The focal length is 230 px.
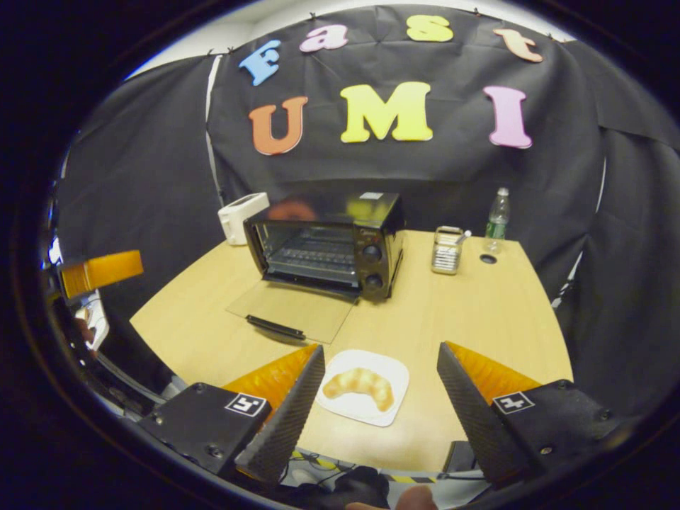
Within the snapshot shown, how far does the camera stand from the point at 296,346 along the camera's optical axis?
423mm

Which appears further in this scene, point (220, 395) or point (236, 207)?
point (236, 207)

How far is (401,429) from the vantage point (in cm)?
23.2

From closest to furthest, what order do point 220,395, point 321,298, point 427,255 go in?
point 220,395 < point 321,298 < point 427,255

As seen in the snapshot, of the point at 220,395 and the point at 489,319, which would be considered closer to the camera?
the point at 220,395

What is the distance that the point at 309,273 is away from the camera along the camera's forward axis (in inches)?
22.24

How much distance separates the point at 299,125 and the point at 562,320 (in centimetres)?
167.7

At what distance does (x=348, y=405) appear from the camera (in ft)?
0.931

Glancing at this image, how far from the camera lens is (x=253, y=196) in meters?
0.946

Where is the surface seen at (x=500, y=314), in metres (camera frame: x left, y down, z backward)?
(-0.346, 0.149, -0.389)

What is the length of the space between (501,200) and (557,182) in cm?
39.9

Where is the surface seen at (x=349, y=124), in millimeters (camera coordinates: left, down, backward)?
(-13, -603, -780)

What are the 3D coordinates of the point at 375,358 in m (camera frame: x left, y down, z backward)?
(-0.059, 0.213, -0.371)

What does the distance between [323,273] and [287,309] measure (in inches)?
5.26

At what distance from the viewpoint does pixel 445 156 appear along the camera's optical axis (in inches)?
27.53

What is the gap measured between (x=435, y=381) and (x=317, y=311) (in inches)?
12.12

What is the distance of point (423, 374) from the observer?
32.1cm

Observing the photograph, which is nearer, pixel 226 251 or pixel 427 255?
pixel 427 255

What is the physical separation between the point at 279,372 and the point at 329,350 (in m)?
0.329

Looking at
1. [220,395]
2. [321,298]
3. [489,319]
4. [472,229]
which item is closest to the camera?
[220,395]

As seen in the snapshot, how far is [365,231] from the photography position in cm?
42.4

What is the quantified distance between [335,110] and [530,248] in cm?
107.3

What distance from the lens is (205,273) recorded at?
0.722 meters
